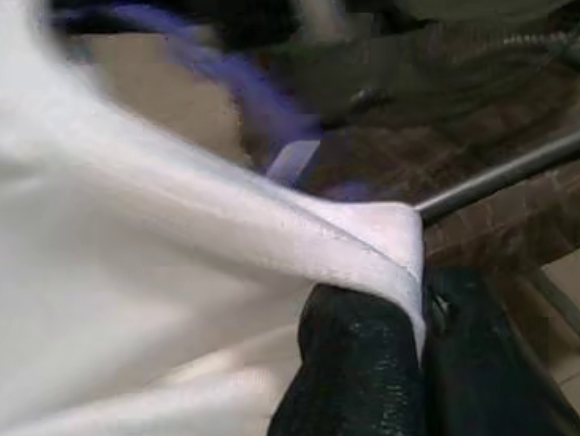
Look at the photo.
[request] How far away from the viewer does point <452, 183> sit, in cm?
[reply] around 69.5 centimeters
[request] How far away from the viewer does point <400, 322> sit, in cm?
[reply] around 7.2 centimeters
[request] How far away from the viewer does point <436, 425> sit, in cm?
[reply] around 6.5 centimeters
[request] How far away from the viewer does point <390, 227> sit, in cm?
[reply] around 9.4 centimeters
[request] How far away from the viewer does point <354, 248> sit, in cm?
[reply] around 8.7 centimeters
